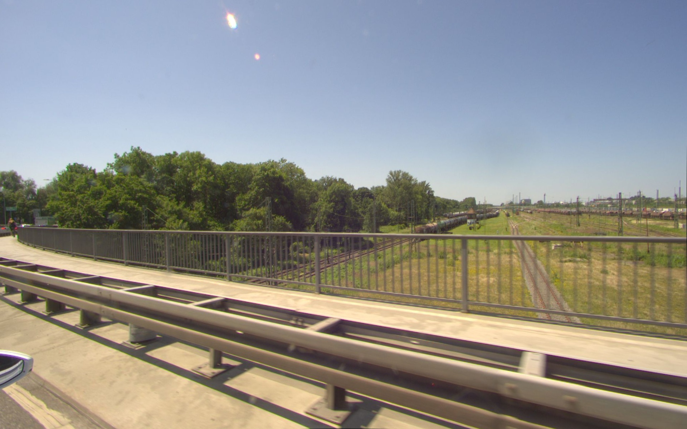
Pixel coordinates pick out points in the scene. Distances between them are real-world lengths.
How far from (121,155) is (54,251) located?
7395 centimetres

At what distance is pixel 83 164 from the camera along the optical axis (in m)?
74.2

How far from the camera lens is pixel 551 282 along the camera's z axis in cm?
4659

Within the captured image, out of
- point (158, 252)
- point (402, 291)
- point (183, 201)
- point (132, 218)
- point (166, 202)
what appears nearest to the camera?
point (158, 252)

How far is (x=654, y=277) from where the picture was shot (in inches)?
1844

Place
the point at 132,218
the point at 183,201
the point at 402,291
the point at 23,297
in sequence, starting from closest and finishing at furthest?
the point at 23,297 → the point at 402,291 → the point at 132,218 → the point at 183,201

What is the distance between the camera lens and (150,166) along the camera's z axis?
7526 centimetres

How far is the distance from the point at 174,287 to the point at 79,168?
3246 inches

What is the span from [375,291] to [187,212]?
41.8 metres

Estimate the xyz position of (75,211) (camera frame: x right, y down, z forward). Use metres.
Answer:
(-39.43, -1.42, 51.65)

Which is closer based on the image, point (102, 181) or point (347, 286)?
point (347, 286)

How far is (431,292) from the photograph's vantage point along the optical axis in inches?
1614

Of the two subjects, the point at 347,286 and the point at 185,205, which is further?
the point at 185,205

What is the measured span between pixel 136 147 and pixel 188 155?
33.2 feet

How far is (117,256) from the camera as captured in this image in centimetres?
1039

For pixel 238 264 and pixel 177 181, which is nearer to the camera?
pixel 238 264

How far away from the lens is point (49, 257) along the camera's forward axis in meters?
12.7

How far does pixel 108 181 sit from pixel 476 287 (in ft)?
201

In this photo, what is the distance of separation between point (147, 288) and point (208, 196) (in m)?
75.3

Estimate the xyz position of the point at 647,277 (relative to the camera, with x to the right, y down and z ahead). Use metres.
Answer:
(41.22, 7.33, 47.75)

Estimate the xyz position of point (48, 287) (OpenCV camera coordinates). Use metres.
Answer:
(-4.06, 0.87, 4.83)

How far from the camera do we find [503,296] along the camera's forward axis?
38102 mm

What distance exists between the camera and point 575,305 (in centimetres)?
3485
